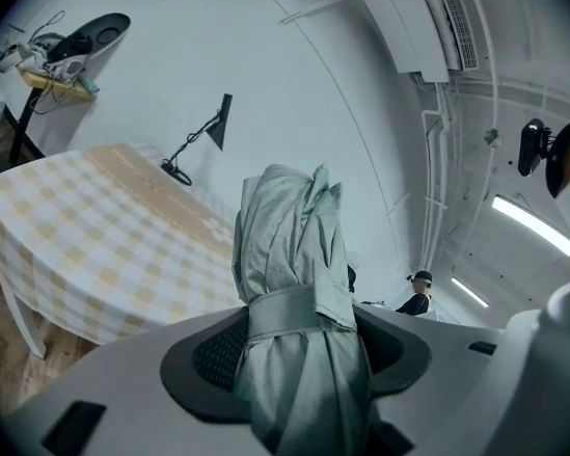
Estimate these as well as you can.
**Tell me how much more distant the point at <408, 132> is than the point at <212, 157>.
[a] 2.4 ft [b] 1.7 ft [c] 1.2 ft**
[b]

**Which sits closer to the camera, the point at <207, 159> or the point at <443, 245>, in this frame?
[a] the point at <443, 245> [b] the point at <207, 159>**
[b]

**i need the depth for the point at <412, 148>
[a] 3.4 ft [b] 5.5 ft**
[b]

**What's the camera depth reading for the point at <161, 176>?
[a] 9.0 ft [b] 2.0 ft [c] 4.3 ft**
[b]

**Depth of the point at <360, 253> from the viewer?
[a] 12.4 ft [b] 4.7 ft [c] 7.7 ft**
[c]

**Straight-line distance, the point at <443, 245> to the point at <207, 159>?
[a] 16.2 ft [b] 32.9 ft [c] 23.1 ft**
[a]

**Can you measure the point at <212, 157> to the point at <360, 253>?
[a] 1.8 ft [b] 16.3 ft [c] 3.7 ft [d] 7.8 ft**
[d]

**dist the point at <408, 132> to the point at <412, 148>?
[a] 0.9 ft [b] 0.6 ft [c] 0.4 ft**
[a]

